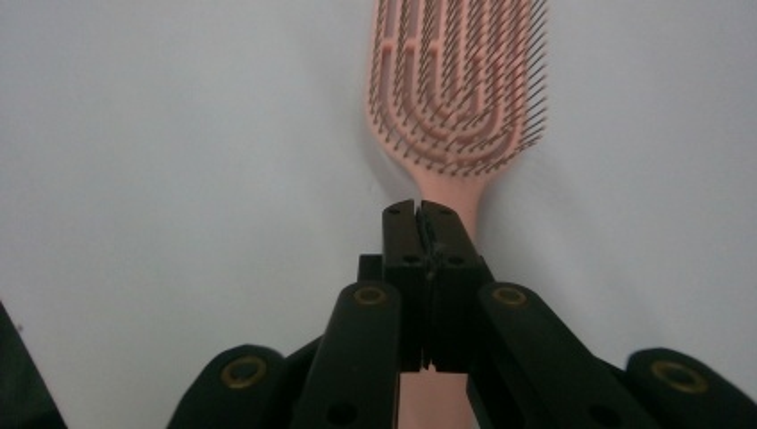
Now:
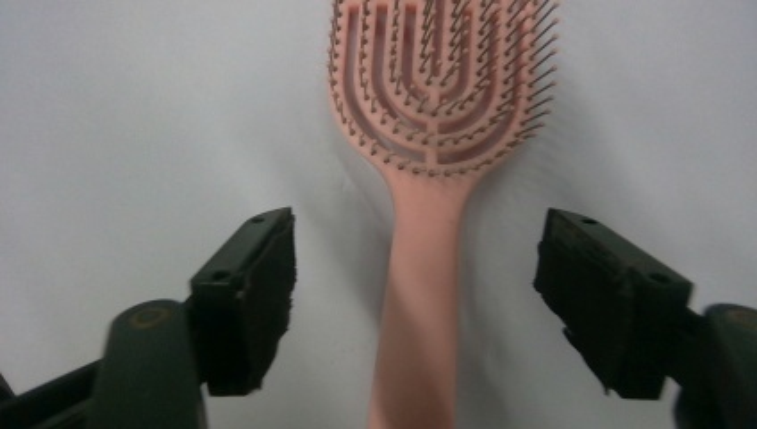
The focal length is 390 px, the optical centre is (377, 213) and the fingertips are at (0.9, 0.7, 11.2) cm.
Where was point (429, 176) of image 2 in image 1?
[451, 175]
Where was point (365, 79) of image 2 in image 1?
[397, 101]
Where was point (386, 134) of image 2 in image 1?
[416, 142]
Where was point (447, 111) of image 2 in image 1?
[463, 128]
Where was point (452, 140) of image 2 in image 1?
[467, 149]
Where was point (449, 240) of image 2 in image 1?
[470, 226]
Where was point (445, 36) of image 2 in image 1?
[460, 72]
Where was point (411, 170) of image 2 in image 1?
[437, 170]
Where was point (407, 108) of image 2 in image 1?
[432, 123]
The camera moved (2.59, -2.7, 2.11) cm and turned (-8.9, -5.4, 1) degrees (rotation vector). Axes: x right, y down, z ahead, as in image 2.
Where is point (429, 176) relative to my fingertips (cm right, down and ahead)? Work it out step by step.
In image 1: (451, 175)
Lens distortion: small
With the camera's turn undone = (451, 175) rotated by (8.9, 5.4, -1) degrees = (491, 109)
Parallax in y = 109 − 176 = -67 px
Pixels from centre = 109 − 213 = -104 px
Depth = (focal length × move down − pixels from centre × move ahead) / parallax = (390 × (-2.7) − (-104) × 2.11) / (-67) = (-1053 − (-219.44)) / (-67) = -833.56 / (-67) = 12.4 cm
Right of the camera = (x − centre x) × depth / focal length = (429 − 377) × 12.4 / 390 = 1.7 cm
Down from the camera = (y − centre y) × depth / focal length = (176 − 213) × 12.4 / 390 = -1.2 cm
From the fingertips = (right, down, depth) − fingertips = (1.7, -1.2, 12.4) − (0.9, 0.7, 11.2) = (0.8, -1.9, 1.2) cm
Is that point where the fingertips would close? no
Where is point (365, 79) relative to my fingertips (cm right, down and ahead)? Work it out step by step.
In image 1: (397, 101)
Lens distortion: small
With the camera's turn undone = (397, 101) rotated by (8.9, 5.4, -1) degrees = (434, 30)
Parallax in x = 434 − 365 = 69 px
Pixels from centre = 434 − 377 = 57 px
Depth = (focal length × move right − pixels from centre × move ahead) / parallax = (390 × 2.59 − 57 × 2.11) / 69 = (1010.1 − 120.27) / 69 = 889.83 / 69 = 12.9 cm
Right of the camera = (x − centre x) × depth / focal length = (365 − 377) × 12.9 / 390 = -0.4 cm
Down from the camera = (y − centre y) × depth / focal length = (79 − 213) × 12.9 / 390 = -4.4 cm
From the fingertips = (right, down, depth) − fingertips = (-0.4, -4.4, 12.9) − (0.9, 0.7, 11.2) = (-1.3, -5.1, 1.7) cm
Is that point where the fingertips would close? no
